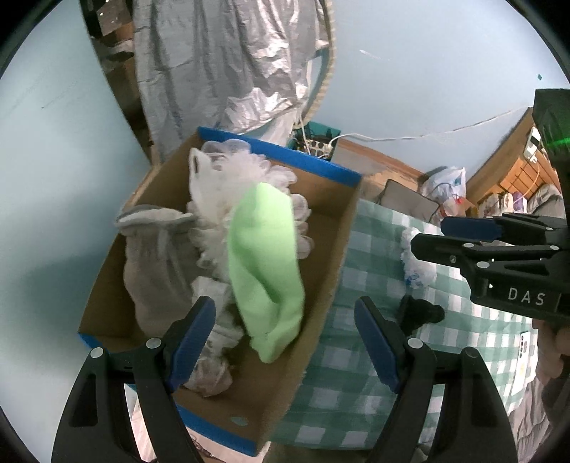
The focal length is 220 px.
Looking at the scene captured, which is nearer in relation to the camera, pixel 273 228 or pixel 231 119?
pixel 273 228

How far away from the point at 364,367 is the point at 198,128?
39.2 centimetres

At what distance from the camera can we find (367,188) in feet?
3.958

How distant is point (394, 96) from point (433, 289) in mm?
1054

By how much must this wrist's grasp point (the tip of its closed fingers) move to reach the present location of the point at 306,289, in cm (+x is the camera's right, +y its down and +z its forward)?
(2.9, 3.0, 14.4)

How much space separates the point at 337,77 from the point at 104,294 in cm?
124.3

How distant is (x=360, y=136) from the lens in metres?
1.189

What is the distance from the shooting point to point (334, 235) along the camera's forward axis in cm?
29.9

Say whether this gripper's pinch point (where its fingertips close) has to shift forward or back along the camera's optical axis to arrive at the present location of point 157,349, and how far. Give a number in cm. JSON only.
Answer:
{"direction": "back", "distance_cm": 6.5}

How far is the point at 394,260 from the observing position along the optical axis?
302 millimetres

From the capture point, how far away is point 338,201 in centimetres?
26.9

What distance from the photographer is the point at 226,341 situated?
19.9 cm

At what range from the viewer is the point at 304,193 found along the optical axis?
281 millimetres

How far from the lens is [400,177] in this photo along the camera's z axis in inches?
49.63

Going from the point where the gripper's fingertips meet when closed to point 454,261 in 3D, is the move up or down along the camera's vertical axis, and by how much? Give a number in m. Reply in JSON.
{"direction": "up", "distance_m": 0.021}

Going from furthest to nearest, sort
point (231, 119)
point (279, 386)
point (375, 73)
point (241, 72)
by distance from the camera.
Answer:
point (375, 73) → point (231, 119) → point (241, 72) → point (279, 386)

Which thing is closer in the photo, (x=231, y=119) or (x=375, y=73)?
(x=231, y=119)

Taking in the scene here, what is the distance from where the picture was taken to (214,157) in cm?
22.9

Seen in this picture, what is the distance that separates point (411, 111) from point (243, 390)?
1.323 metres

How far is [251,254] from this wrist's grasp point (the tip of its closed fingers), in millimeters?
69

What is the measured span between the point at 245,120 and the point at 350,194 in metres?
0.304

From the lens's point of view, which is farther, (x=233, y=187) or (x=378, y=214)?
(x=378, y=214)

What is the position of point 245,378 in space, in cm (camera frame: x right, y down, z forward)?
(-4.8, 17.5, 22.9)

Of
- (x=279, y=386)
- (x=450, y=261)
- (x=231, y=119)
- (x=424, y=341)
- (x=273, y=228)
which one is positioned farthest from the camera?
(x=231, y=119)

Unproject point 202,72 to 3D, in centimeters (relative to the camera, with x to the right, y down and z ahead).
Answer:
(-13.4, -27.4, 26.2)

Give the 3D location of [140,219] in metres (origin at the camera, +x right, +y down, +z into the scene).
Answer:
(-0.131, -0.017, 0.167)

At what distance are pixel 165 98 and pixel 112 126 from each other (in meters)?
0.088
